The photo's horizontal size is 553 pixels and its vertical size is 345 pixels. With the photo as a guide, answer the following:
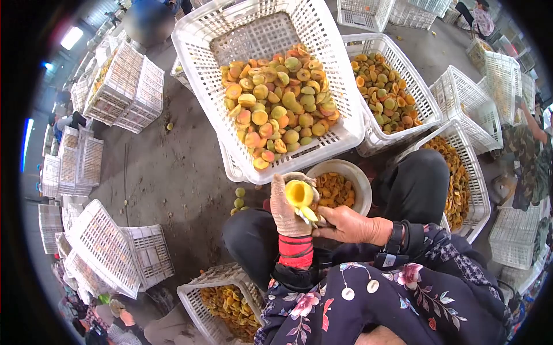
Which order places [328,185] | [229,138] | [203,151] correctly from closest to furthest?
[229,138]
[328,185]
[203,151]

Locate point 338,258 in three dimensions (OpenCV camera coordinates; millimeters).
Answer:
(111, 200, 396)

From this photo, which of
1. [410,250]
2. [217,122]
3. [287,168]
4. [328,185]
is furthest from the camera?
[328,185]

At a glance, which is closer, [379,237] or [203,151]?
[379,237]

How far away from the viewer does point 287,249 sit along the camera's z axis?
0.311 m

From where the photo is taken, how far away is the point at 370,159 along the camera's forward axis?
2.527 feet

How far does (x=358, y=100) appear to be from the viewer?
40.7 cm

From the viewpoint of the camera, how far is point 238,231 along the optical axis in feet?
1.120

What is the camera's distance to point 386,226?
1.013ft

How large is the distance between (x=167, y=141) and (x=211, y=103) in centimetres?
79.6

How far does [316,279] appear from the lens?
0.325m

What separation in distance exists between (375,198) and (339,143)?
0.279 metres

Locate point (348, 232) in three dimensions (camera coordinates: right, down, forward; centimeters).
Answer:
(10.5, 10.4, 31.6)

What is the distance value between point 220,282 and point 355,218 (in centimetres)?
51.4

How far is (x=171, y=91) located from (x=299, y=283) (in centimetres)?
142.7

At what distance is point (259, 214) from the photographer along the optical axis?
36.2 centimetres

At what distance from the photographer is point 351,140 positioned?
48.9 cm

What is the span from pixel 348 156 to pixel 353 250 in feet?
1.657

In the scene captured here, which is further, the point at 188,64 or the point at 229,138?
the point at 229,138

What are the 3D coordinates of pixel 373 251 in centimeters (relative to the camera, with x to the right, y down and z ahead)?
(21.6, 19.6, 41.1)

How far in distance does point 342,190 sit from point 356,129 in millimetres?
354

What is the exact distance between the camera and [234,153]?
0.445 metres

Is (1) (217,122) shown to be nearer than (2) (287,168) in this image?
Yes
